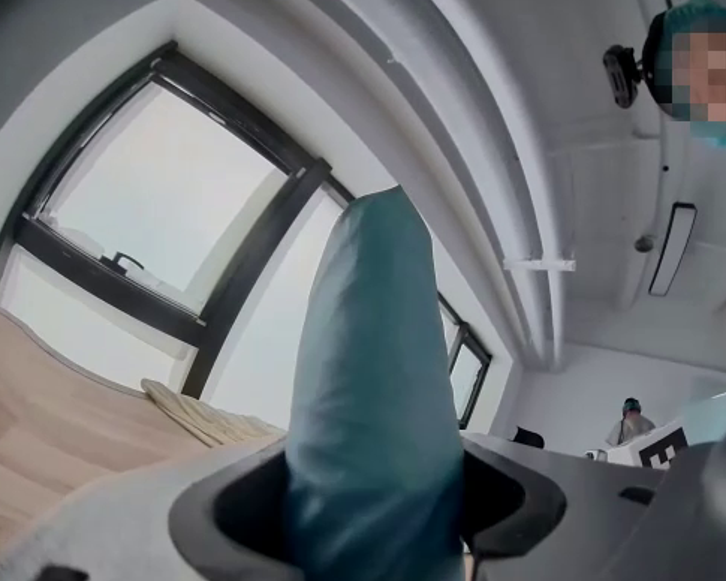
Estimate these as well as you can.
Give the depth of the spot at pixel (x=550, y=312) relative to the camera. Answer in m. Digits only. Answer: 1.83
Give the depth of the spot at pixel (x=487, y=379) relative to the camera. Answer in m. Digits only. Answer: 2.34
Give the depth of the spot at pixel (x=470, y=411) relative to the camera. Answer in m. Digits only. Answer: 2.22
